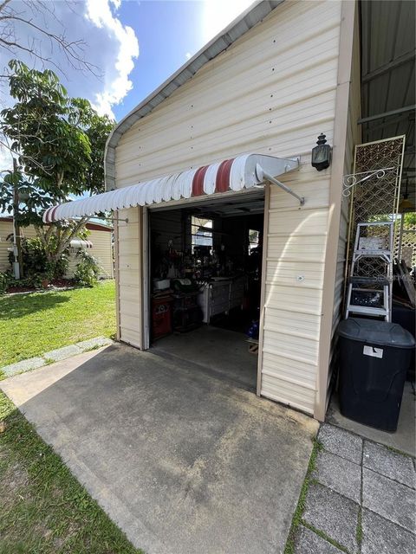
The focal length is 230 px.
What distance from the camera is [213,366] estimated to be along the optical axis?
364 cm

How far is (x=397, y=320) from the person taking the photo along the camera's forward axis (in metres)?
3.26

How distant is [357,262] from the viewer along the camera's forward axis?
3.38m

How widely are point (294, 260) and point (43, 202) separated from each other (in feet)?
29.3

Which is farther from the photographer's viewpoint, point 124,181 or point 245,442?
point 124,181

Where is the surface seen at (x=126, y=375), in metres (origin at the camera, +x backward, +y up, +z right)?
(-3.35, -1.41, -1.16)

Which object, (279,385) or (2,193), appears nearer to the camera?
(279,385)

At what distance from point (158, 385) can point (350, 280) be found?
2885mm

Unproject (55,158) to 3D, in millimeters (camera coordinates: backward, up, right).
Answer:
(-7105, 3593, -4646)

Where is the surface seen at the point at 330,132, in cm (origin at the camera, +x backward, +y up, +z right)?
(-221, 137, 116)

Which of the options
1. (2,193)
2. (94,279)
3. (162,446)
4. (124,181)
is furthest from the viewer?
(94,279)

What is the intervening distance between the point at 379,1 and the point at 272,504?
4.71 meters

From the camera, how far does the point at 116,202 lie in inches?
114

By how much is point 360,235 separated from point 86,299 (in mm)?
7893

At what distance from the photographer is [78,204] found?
332 cm

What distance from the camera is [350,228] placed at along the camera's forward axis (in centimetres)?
337

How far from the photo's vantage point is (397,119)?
3951 millimetres

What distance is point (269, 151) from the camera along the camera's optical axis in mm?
2559

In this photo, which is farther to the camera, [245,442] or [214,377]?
[214,377]

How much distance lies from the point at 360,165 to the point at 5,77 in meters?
6.06

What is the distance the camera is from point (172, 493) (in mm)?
1708

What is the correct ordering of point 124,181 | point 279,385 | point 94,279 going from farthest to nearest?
point 94,279
point 124,181
point 279,385

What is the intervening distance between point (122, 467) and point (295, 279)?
2.31 meters
